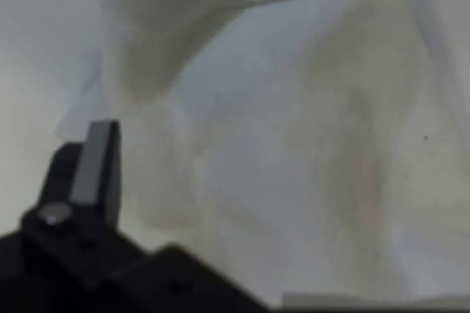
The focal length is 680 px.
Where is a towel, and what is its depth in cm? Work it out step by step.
Location: (263, 79)
Endpoints: (146, 226), (433, 77)
Size in the image = √((433 - 146)² + (226 - 77)²) = 323 px
True size ≈ 9.7 cm
Distance = focal length · true size / size in the image = 680 · 9.7 / 323 = 20.4 cm
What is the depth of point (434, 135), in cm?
20.6
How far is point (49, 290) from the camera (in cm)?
11.2
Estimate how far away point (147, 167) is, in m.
0.199
